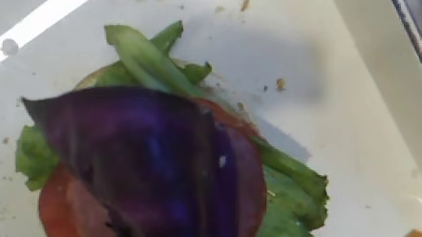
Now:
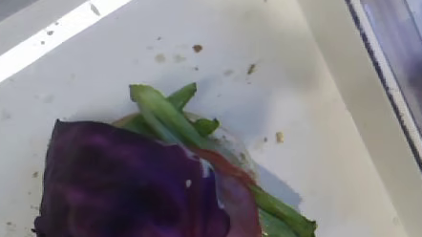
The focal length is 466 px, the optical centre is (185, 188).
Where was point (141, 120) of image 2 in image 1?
[122, 69]
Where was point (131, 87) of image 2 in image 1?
[106, 28]
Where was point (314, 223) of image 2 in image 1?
[325, 178]
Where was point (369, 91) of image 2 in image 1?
[382, 22]
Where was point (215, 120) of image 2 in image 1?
[206, 65]
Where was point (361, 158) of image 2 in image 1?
[374, 103]
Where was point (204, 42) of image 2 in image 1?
out of view
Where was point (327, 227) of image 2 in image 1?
[339, 184]
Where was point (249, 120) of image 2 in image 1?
[246, 66]
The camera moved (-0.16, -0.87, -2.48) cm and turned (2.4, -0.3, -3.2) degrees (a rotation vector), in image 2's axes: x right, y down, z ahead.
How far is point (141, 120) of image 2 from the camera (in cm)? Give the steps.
In image 1: (122, 69)
Lens distortion: small
Without the rotation = (122, 69) rotated by (-2.4, 0.3, 3.2) degrees = (131, 86)
Shift in y = 86 - 120 = -34 px
Pixels from centre = 86 - 188 = -102 px
Depth = (focal length * move down - pixels from centre * move ahead) / shift = (466 * (-0.87) - (-102) * (-2.48)) / (-34) = (-405.42 - 252.96) / (-34) = -658.38 / (-34) = 19.4 cm
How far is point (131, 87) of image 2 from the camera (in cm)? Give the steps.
In image 1: (106, 28)
Lens distortion: small
Without the rotation = (106, 28) rotated by (-2.4, 0.3, 3.2) degrees = (118, 46)
Shift in y = 46 - 87 = -41 px
Pixels from centre = 46 - 188 = -142 px
Depth = (focal length * move down - pixels from centre * move ahead) / shift = (466 * (-0.87) - (-142) * (-2.48)) / (-41) = (-405.42 - 352.16) / (-41) = -757.58 / (-41) = 18.5 cm
